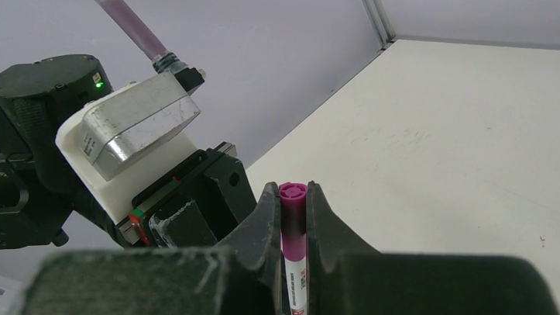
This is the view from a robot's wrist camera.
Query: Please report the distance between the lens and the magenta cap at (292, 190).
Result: Its depth is about 12.9 centimetres.
